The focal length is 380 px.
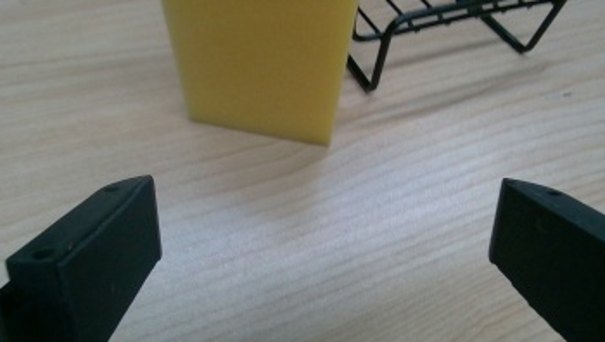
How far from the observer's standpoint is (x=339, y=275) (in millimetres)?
144

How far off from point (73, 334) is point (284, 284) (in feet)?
0.29

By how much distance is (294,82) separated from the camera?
148 millimetres

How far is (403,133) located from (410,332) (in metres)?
0.09

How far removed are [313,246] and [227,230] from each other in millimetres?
35

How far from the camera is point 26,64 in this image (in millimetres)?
191

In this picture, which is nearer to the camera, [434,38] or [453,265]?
[453,265]

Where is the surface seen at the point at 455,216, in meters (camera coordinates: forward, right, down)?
(0.163, 0.065, 0.020)

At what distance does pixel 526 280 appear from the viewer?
81 millimetres

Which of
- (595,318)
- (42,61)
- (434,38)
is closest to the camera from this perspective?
(595,318)

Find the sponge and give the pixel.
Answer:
(263, 42)

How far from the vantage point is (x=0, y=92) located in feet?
0.59

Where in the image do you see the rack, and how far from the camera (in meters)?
(476, 7), 0.174 meters

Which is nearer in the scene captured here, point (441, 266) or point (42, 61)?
point (441, 266)

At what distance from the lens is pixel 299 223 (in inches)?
6.08

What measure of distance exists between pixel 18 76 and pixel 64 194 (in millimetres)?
82

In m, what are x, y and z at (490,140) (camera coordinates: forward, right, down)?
(0.189, 0.093, -0.015)

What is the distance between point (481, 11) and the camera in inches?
7.22

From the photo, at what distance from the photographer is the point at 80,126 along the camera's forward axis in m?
0.17
